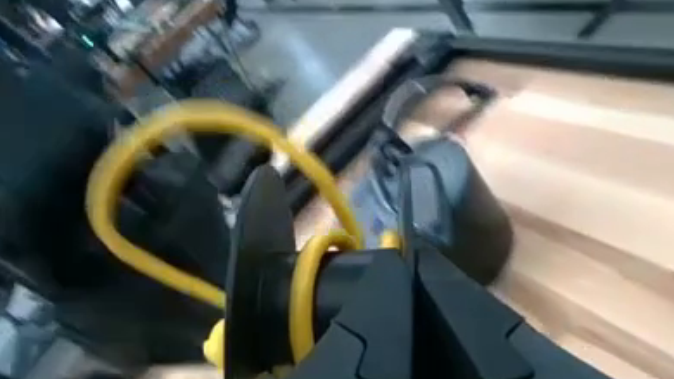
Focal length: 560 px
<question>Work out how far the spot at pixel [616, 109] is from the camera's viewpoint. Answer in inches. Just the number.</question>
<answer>16.5</answer>
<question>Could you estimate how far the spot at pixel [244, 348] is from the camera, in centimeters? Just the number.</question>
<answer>10.9</answer>
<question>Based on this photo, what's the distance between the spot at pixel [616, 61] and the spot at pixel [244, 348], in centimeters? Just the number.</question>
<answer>42.8</answer>
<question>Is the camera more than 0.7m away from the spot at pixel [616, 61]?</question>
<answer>No</answer>
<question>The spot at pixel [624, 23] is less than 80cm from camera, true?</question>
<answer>No</answer>
